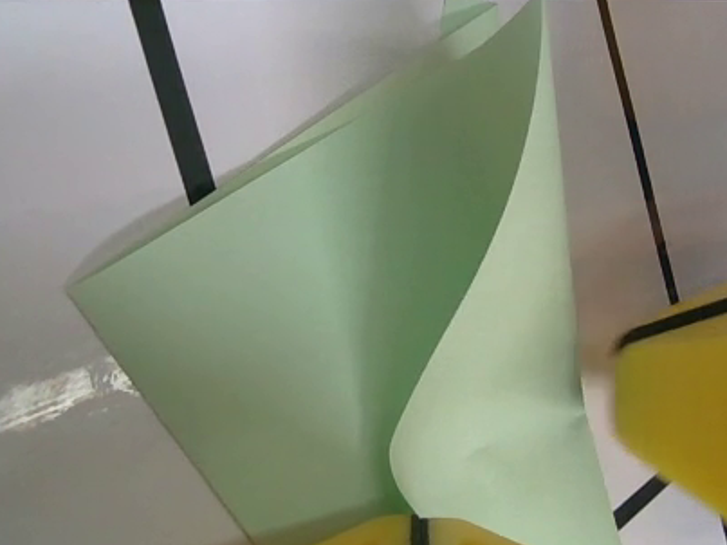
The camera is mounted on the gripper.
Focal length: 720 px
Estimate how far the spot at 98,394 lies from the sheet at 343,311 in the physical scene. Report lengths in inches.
1.3

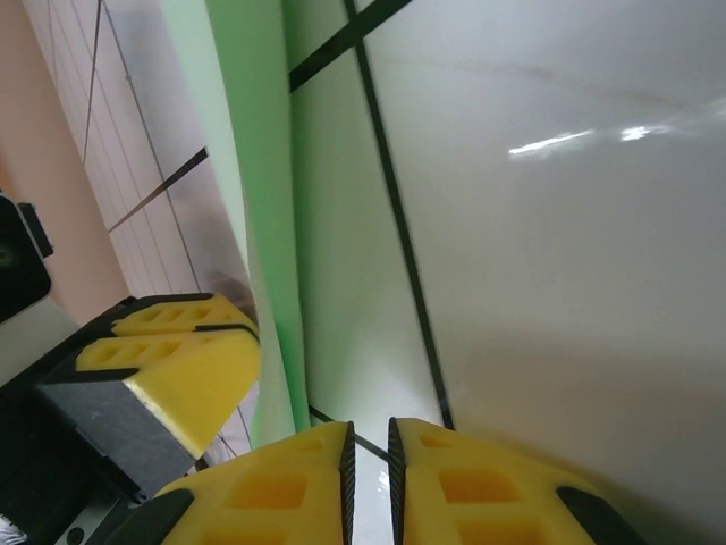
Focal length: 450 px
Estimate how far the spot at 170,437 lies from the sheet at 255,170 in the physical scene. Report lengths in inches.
3.6

